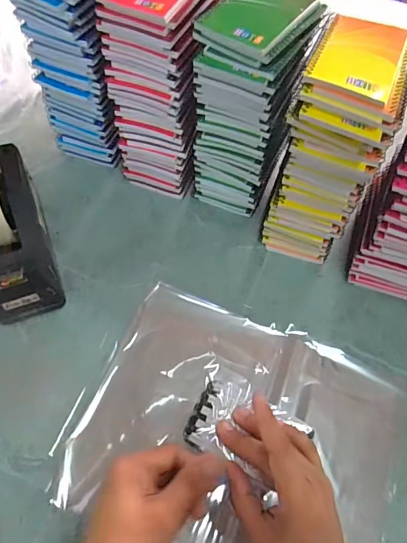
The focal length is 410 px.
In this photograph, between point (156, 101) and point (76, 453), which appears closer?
point (76, 453)

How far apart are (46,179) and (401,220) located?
1.601ft

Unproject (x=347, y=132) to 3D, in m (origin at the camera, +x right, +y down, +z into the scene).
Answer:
(0.141, -0.135, 0.396)

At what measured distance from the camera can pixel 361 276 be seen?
0.544 m

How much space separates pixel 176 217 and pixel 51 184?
0.619 feet

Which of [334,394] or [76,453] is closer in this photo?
[76,453]

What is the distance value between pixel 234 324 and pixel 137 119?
290mm

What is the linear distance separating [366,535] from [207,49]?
522 mm

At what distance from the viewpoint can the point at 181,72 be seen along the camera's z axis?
0.466 metres

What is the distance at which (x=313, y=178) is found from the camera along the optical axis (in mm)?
471

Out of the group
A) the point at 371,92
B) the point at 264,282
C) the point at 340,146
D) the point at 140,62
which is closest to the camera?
the point at 371,92

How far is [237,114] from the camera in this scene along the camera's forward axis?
0.478 metres

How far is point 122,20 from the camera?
44.2 centimetres

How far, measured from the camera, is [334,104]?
1.262ft

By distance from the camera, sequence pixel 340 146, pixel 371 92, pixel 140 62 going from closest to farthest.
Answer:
pixel 371 92, pixel 340 146, pixel 140 62

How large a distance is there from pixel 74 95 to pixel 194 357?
382 millimetres

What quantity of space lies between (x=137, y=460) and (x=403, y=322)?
0.393 metres

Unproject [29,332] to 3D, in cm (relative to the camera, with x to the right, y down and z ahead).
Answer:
(-20.6, 7.3, 50.6)

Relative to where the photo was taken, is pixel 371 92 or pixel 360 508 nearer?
pixel 371 92

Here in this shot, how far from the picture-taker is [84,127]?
607 mm

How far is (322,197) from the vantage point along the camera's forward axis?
0.487 m

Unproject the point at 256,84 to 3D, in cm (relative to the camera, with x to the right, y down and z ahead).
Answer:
(5.5, -19.2, 42.3)

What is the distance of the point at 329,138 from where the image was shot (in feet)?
1.373
